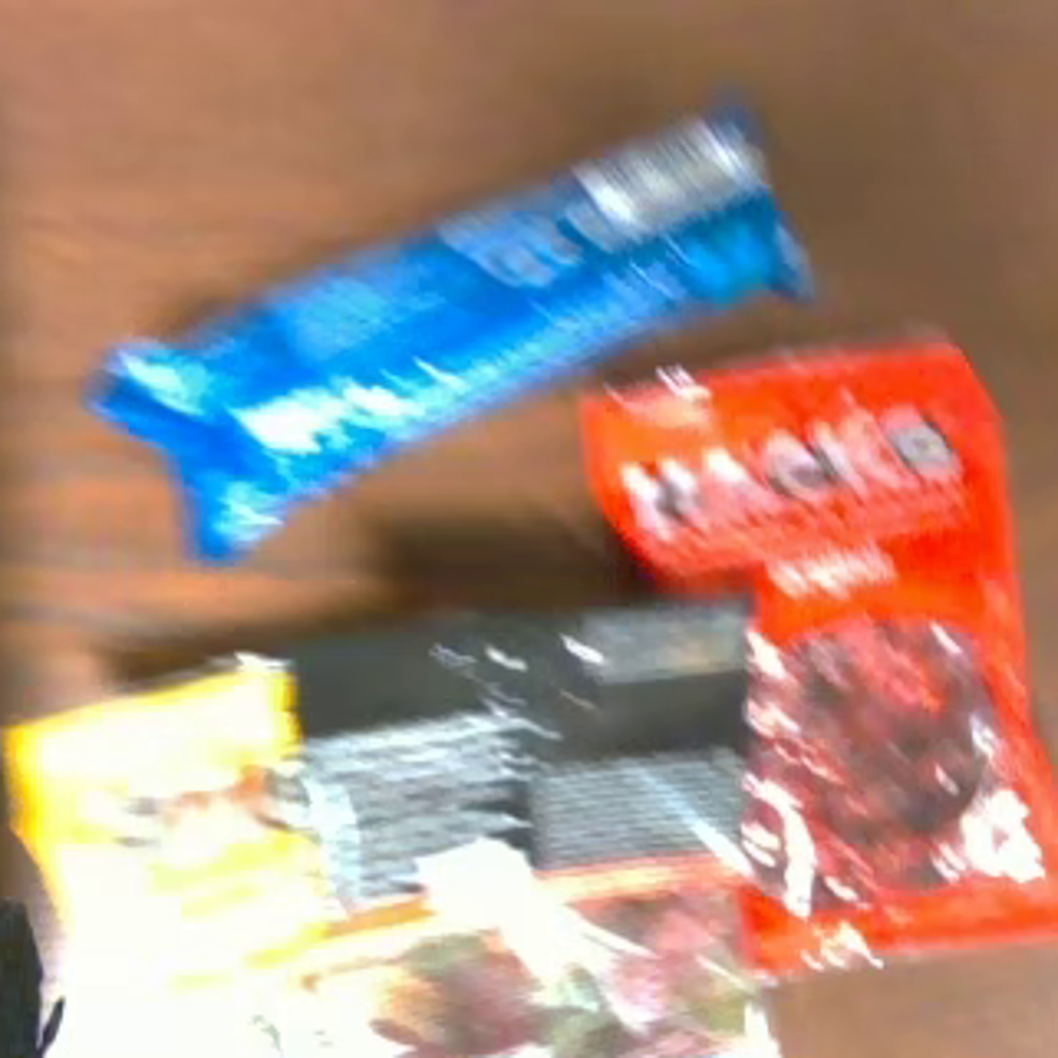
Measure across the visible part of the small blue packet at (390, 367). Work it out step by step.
Real span ≈ 16.6 cm
Edges: (169, 456), (779, 213)
Span in the image = √((779 − 169)² + (456 − 213)²) = 657 px
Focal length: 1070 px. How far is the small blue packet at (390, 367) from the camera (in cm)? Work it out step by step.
Distance from the camera = focal length × real span ÷ span in the image = 1070 × 16.6 ÷ 657 = 27.0 cm
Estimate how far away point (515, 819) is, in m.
0.258
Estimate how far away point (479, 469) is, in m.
0.297
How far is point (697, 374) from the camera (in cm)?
29.0
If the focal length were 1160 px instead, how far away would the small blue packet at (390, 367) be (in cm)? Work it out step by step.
Distance from the camera = focal length × real span ÷ span in the image = 1160 × 16.6 ÷ 657 = 29.3 cm
